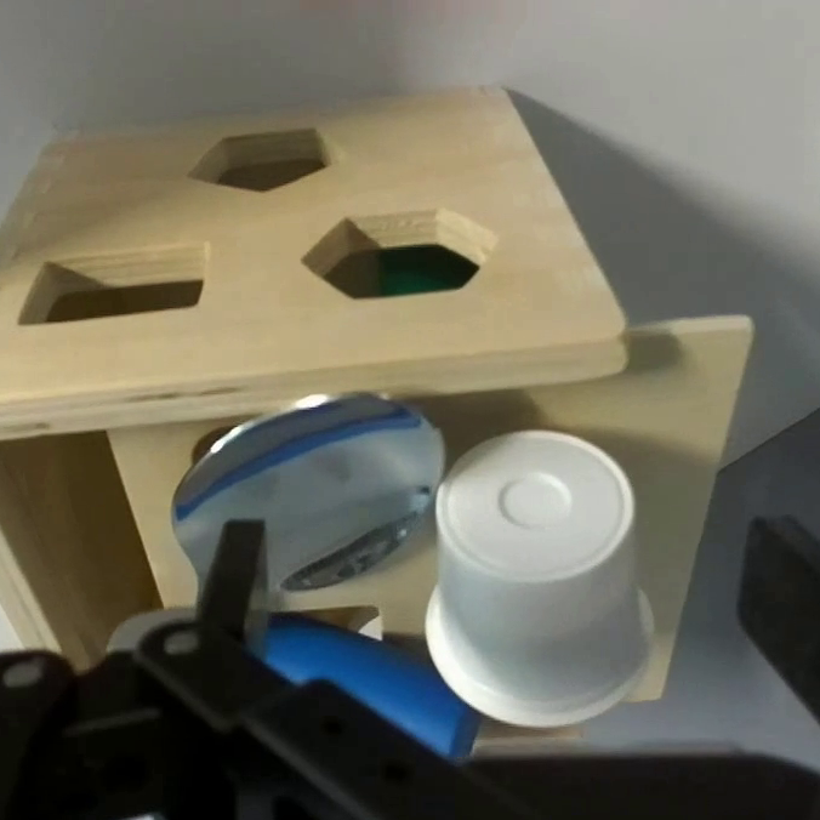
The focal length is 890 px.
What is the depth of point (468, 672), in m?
0.188
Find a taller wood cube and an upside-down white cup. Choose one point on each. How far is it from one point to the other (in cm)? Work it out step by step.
Taller wood cube: pixel (290, 328), depth ~ 18.0 cm
Upside-down white cup: pixel (536, 547), depth ~ 16.8 cm
Offset in the image plane ~ 6.4 cm
Depth offset = 18.0 - 16.8 = 1.2 cm
Total distance = sqrt(offset in the image plane**2 + depth offset**2) = sqrt(6.4**2 + 1.2**2) = 6.5 cm
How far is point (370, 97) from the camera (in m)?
0.280
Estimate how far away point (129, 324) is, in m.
0.187
